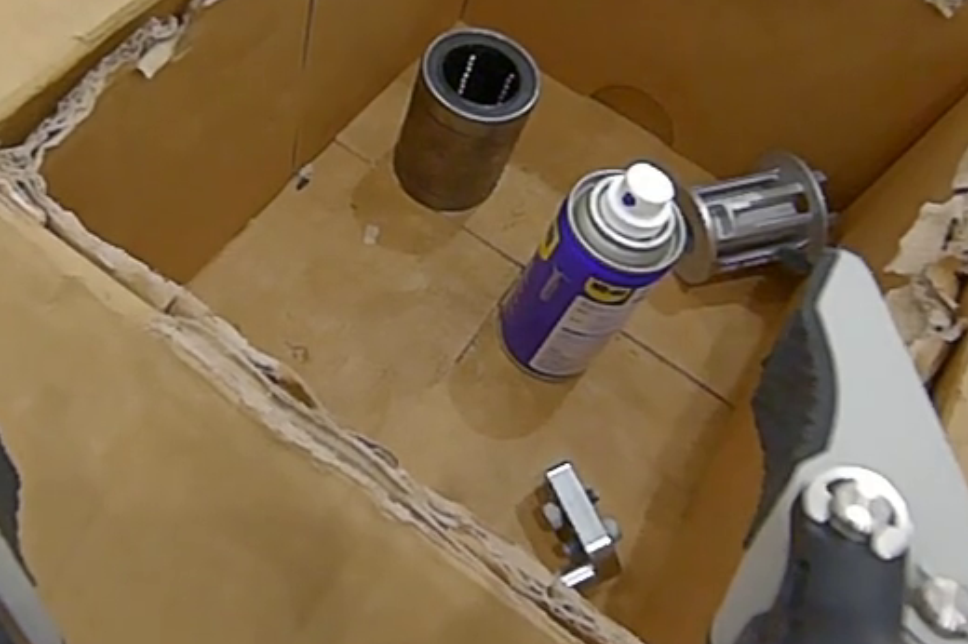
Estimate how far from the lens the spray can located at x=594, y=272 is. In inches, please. 12.2 inches
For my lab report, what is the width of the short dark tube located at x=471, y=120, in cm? 4.7 centimeters
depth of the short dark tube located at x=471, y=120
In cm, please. 35.9 centimeters
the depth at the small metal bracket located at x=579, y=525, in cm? 32.3 centimeters
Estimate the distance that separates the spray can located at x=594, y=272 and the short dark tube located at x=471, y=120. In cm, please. 8.4 centimeters
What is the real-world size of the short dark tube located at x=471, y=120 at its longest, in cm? 8.4 centimeters
